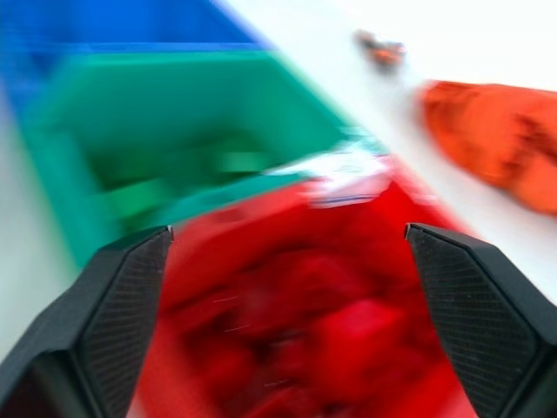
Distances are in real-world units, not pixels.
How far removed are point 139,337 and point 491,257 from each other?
0.077 m

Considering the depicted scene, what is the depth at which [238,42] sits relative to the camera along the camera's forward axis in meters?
0.290

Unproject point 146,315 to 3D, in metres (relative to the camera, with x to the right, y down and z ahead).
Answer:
(-0.030, 0.025, 0.080)

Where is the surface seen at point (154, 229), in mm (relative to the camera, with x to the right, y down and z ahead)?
(-33, 6, 95)

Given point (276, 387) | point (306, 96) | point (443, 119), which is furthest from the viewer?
point (443, 119)

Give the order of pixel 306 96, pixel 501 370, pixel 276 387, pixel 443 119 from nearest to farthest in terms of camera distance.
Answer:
pixel 501 370
pixel 276 387
pixel 306 96
pixel 443 119

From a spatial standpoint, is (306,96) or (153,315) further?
(306,96)

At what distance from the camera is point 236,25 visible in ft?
0.927

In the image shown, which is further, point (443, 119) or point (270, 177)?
point (443, 119)

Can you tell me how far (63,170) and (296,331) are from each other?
0.145 meters

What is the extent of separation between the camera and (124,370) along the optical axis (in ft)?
0.220

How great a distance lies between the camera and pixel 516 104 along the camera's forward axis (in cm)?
38.1

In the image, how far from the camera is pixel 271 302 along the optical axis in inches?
7.28

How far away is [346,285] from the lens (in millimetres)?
203

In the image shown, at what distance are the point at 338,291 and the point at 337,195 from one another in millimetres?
55

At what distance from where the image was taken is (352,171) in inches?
8.13

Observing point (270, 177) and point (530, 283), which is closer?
point (530, 283)

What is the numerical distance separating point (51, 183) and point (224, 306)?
10.7 cm

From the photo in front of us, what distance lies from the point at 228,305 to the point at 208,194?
0.195 feet

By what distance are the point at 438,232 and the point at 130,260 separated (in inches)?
2.88

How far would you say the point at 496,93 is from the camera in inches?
15.67

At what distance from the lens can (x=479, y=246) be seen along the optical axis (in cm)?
7.5

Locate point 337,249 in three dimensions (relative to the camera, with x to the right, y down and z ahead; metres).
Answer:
(0.041, 0.028, 0.226)
